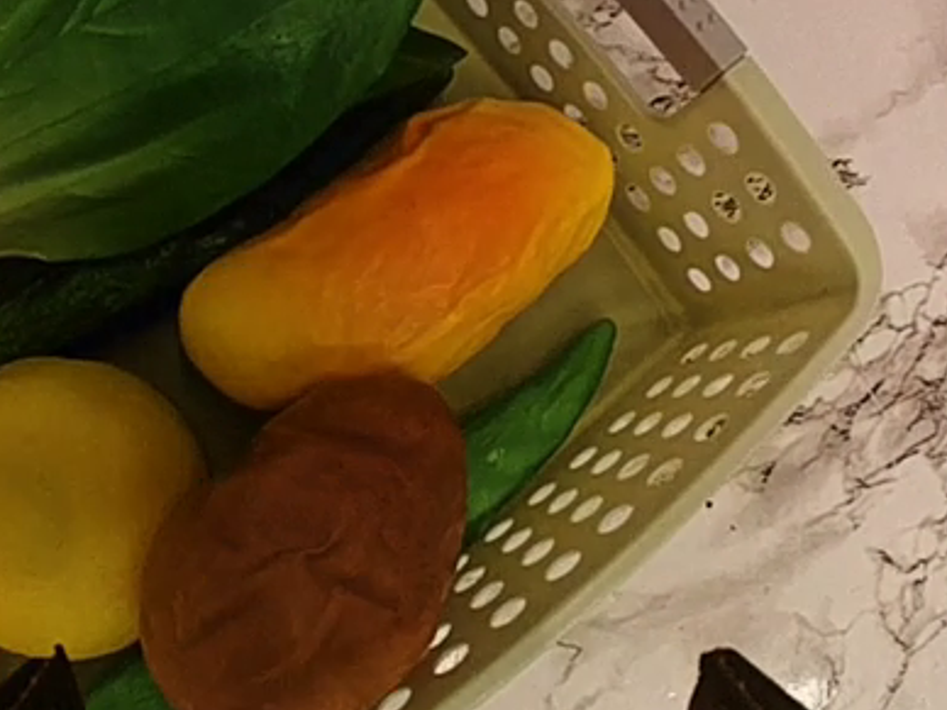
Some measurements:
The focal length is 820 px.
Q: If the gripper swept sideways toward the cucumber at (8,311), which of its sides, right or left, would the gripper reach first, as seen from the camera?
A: right
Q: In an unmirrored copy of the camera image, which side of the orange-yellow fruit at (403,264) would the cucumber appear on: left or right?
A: left
